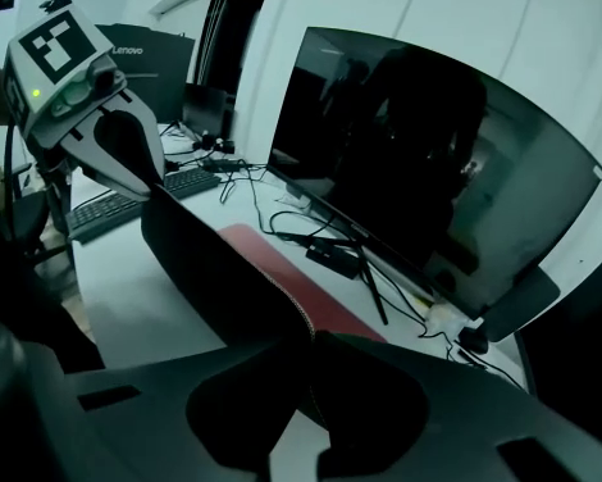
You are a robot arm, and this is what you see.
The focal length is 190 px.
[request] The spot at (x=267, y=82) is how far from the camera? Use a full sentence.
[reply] The range from the camera to the spot at (x=267, y=82) is 24.6 inches.
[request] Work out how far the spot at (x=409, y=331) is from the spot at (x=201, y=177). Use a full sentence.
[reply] The direct distance between the spot at (x=409, y=331) and the spot at (x=201, y=177) works out to 27.2 inches.
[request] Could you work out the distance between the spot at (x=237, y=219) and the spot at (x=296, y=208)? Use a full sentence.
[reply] Taking depth into account, the spot at (x=237, y=219) and the spot at (x=296, y=208) are 7.5 inches apart.
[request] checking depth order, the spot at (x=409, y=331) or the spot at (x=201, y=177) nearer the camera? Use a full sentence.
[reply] Between the spot at (x=409, y=331) and the spot at (x=201, y=177), the one closer to the camera is the spot at (x=409, y=331).
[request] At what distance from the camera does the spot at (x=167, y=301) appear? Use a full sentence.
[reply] Along the camera's viewing axis, the spot at (x=167, y=301) is 11.0 inches out.
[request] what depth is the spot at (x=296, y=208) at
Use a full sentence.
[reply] The range from the camera to the spot at (x=296, y=208) is 23.5 inches.
